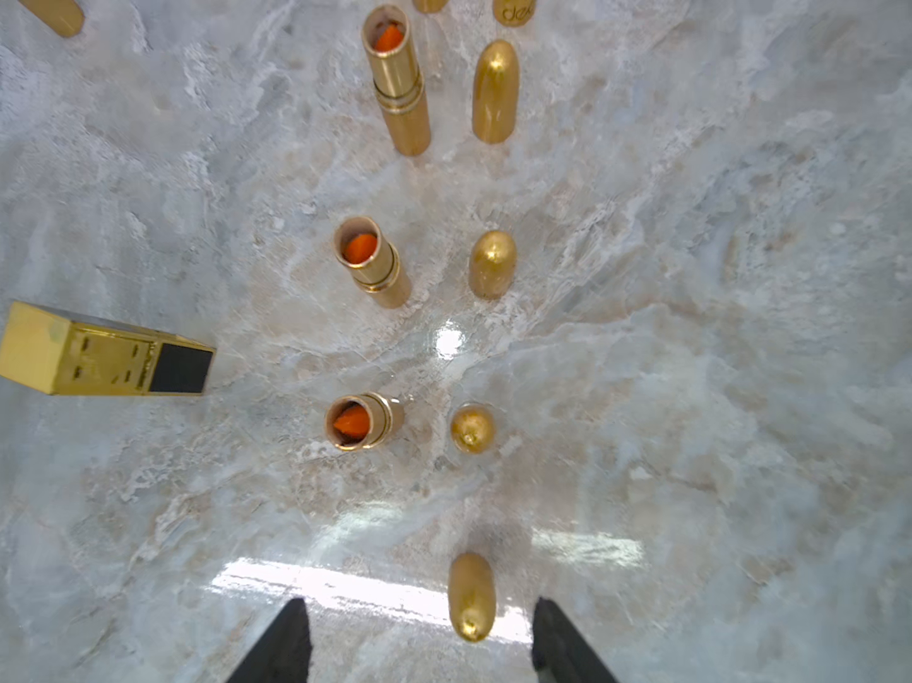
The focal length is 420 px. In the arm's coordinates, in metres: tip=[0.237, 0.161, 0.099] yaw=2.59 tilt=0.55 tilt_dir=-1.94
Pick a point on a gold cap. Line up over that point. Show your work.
Gold cap: at (472, 595)
Going straight down, the gripper lands at: (452, 518)
Gap right in the image ≈ 0.009 m
Gap up in the image ≈ -0.019 m
Image right, in the arm's axes = (cos(yaw), sin(yaw)) = (cos(2.59), sin(2.59)) = (-0.852, 0.524)
Image up, in the arm's axes = (-sin(yaw), cos(yaw)) = (-0.524, -0.852)
Move = gap right × image right + gap up × image up = 0.009 × (-0.852, 0.524) + (-0.019) × (-0.524, -0.852) = (0.002, 0.021) m
Goal = tip + move = (0.237, 0.161) + (0.002, 0.021) = (0.239, 0.182) m
Length of the move = √(0.002² + 0.021²) = 0.021 m
Already lined up (within 0.02 m)? 0.021 ≥ 0.02, so no
